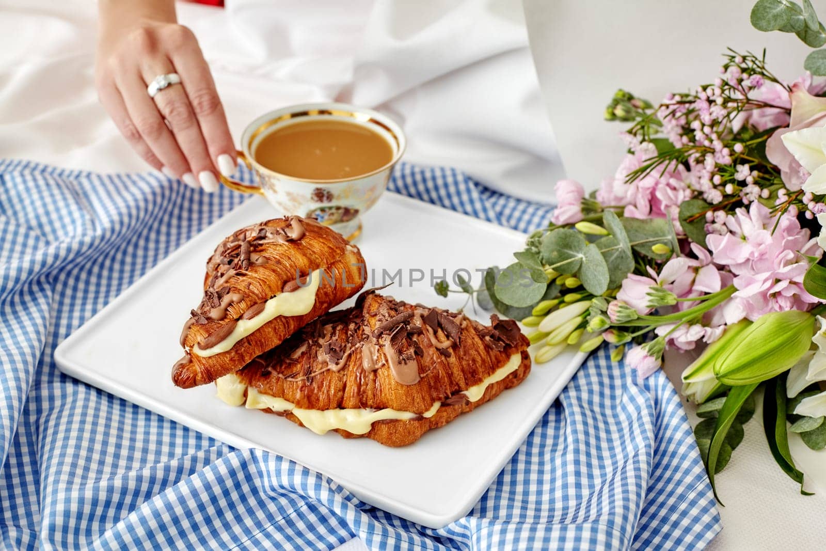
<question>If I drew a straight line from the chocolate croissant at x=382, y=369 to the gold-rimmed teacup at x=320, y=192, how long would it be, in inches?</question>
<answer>~5.9 inches</answer>
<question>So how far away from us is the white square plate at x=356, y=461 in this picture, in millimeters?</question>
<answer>~585 millimeters</answer>
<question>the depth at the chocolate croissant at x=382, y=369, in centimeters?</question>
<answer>~58.2 centimeters</answer>
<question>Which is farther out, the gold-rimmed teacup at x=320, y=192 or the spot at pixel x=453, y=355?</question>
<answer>The gold-rimmed teacup at x=320, y=192</answer>
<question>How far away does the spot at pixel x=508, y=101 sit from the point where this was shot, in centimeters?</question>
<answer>~78.5 centimeters</answer>
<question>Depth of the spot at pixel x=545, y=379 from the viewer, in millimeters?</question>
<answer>~632 millimeters</answer>
